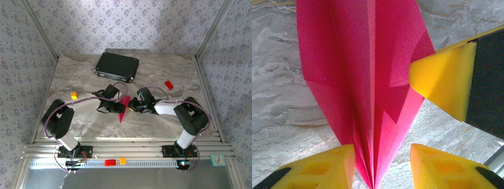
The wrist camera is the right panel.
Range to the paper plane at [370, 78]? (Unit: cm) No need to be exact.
9 centimetres

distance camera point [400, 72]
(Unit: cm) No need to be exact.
10 centimetres

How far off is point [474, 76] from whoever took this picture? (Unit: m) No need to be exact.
0.06 metres

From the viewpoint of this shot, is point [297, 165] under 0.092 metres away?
yes

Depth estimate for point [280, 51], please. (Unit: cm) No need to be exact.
9 centimetres

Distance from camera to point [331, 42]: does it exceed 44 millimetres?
yes

